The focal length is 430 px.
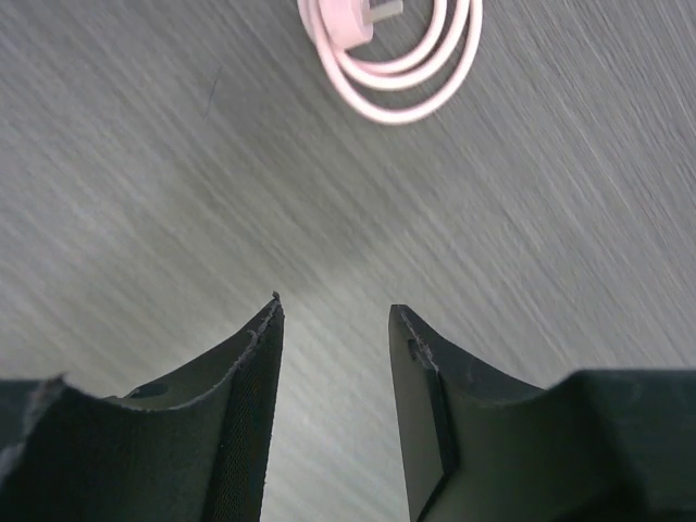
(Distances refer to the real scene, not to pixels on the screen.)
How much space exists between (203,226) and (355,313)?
0.10m

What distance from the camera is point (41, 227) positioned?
0.729 ft

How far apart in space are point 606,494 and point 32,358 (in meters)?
0.28

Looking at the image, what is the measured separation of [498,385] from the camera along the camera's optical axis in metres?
0.08

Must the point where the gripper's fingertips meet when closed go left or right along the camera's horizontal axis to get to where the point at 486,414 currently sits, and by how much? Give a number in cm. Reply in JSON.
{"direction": "right", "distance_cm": 2.1}

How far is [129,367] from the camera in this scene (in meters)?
0.25

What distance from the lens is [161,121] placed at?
0.737 feet

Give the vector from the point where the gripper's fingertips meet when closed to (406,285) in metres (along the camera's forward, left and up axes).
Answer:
(0.123, -0.040, 0.004)

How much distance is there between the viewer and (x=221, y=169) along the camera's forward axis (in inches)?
9.27

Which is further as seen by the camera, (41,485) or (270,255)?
(270,255)

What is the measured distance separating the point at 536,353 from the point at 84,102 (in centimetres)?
31.9

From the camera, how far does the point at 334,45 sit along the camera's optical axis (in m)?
0.22

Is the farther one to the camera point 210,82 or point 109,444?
point 210,82

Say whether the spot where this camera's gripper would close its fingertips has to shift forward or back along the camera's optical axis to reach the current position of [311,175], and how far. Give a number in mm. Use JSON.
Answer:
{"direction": "forward", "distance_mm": 97}

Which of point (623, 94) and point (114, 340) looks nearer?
point (114, 340)

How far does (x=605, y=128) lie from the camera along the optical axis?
28.1 centimetres

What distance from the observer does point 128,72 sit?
21.7 cm

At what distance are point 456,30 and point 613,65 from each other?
11.7 centimetres

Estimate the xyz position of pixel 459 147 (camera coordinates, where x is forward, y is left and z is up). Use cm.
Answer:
(26.2, -6.8, 7.1)

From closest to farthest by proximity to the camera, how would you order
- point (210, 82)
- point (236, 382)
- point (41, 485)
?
point (41, 485), point (236, 382), point (210, 82)

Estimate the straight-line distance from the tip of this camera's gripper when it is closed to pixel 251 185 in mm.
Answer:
122

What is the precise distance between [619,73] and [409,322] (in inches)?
10.23

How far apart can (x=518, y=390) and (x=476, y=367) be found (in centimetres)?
1.6

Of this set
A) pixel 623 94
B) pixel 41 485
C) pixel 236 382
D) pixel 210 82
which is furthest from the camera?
pixel 623 94

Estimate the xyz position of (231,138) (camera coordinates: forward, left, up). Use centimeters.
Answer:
(23.4, 6.5, 6.8)

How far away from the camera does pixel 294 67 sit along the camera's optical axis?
0.766ft

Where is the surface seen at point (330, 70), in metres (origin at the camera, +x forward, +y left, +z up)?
(0.227, 0.010, 0.103)
